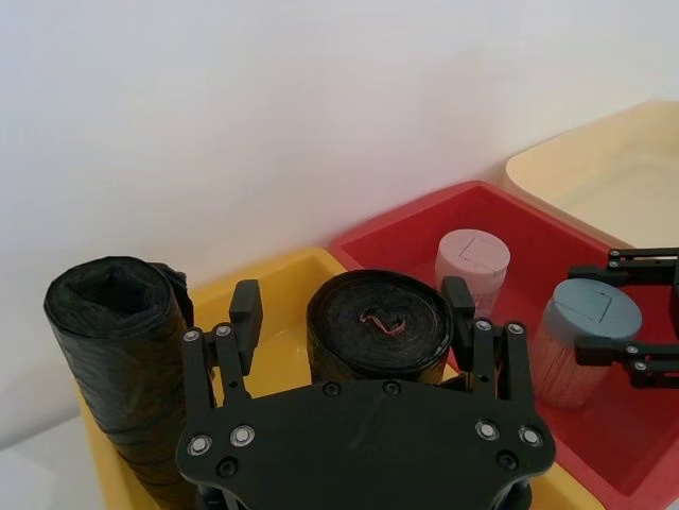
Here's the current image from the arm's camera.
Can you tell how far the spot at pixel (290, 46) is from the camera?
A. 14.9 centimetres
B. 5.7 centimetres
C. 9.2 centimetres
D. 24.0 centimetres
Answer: D
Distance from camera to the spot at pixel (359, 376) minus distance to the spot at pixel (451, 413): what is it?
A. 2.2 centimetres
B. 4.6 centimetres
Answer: A
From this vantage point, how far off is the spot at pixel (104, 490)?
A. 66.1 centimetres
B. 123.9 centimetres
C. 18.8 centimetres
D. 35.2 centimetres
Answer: C
